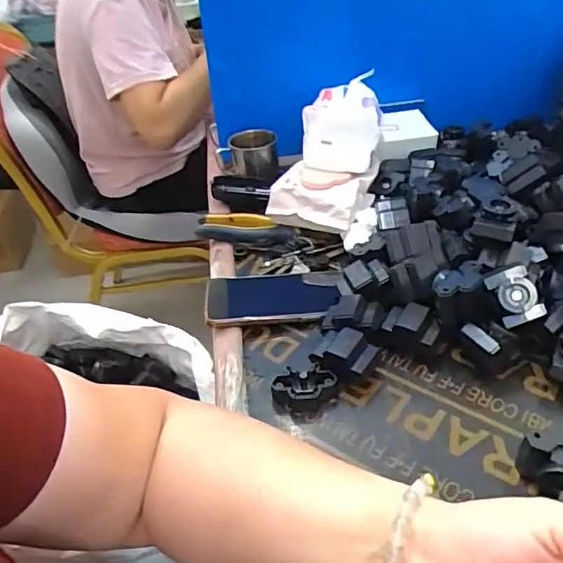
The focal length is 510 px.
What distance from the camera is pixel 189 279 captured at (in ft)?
4.225

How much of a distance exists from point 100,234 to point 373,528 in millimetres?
1106

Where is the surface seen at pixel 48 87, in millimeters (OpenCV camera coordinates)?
(-516, -431, 1139)

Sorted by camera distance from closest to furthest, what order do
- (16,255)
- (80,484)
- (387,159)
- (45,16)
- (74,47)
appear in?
(80,484), (387,159), (74,47), (45,16), (16,255)

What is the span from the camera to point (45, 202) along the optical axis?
3.979 ft

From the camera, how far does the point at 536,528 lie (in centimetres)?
23.7

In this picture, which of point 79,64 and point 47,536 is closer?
point 47,536

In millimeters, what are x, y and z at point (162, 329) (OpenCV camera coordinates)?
(-146, 59, 629)

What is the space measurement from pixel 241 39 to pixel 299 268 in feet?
1.584

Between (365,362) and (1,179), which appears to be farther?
(1,179)

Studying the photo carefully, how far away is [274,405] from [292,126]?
0.811 m

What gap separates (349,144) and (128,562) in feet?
1.714

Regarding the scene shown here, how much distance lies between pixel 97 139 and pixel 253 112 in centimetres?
35.3

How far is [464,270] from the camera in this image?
1.600ft

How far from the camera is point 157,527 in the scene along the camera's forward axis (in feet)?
1.178

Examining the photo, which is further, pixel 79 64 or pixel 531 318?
pixel 79 64

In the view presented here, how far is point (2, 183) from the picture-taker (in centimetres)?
127.0

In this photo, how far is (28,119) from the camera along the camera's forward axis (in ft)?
3.612

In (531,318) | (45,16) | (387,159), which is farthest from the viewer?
(45,16)

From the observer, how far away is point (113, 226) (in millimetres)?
1230

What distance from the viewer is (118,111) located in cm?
104.2

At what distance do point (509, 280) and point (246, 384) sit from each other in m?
0.261

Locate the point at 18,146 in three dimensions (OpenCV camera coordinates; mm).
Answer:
(-596, -306, 1164)
